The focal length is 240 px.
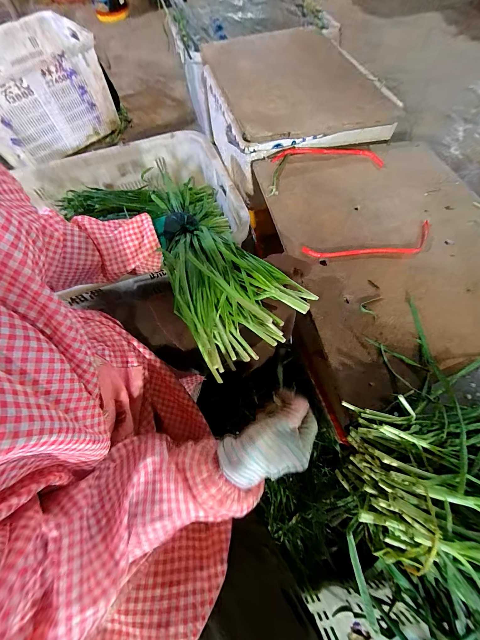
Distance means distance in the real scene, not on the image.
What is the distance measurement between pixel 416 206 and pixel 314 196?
246 mm

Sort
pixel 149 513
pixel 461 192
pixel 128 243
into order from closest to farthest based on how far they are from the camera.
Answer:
pixel 149 513, pixel 128 243, pixel 461 192

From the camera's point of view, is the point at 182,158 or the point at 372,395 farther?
the point at 182,158

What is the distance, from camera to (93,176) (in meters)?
0.744

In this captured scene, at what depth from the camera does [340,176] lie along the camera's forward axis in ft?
2.071

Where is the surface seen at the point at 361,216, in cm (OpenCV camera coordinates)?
(28.8, -24.5, 56.8)

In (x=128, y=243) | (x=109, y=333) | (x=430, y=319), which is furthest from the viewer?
(x=430, y=319)

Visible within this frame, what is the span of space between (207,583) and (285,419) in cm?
20.0

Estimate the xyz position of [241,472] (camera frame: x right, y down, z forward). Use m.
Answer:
(0.002, 0.168, 0.264)

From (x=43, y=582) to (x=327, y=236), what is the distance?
25.84 inches

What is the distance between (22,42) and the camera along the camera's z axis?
45.17 inches

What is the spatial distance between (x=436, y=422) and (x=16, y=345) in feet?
1.674

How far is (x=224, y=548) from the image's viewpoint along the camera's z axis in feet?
0.975

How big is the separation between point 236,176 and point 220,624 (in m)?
1.007

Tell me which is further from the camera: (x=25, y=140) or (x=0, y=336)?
(x=25, y=140)

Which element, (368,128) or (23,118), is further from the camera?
(23,118)

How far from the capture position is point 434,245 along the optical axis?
0.530m

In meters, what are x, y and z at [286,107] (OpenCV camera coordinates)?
(0.131, -0.596, 0.672)

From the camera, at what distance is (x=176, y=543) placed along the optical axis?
0.975 feet

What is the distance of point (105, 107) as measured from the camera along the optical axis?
1.212m

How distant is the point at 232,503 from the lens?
0.257m

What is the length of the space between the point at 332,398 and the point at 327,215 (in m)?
0.432

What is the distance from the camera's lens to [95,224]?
14.99 inches
